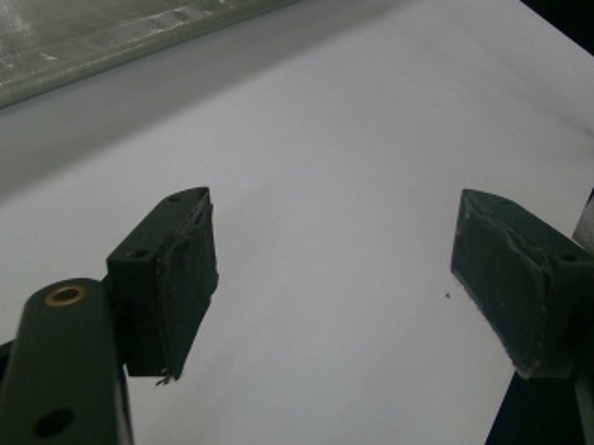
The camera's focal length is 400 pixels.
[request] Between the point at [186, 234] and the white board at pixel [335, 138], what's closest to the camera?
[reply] the point at [186, 234]
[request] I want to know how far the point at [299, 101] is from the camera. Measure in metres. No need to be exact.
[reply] about 0.27 metres
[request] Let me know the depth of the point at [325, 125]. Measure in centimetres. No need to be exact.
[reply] about 26 centimetres
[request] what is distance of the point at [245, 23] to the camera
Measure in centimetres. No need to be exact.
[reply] about 29 centimetres
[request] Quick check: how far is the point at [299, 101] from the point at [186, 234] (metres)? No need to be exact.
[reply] about 0.20 metres
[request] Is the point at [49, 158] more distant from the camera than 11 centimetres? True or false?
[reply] true
